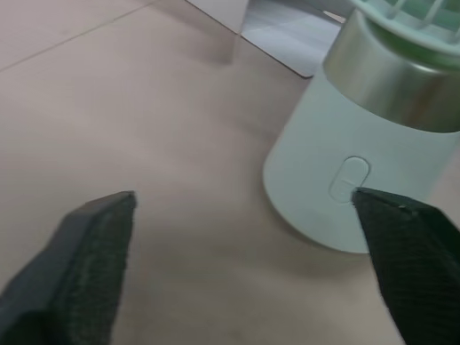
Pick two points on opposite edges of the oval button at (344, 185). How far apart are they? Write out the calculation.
Real size ≈ 2.3 cm
Edges: (335, 200), (362, 158)
Apparent size = sqrt((362 - 335)^2 + (200 - 158)^2) = 50 px
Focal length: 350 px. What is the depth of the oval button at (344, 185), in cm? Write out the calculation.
Distance = focal length * real size / apparent size = 350 * 2.3 / 50 = 16.1 cm
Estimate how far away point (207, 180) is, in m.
0.200
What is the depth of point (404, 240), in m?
0.076
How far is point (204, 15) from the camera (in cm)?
36.3
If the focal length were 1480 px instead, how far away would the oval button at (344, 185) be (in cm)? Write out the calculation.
Distance = focal length * real size / apparent size = 1480 * 2.3 / 50 = 68.1 cm
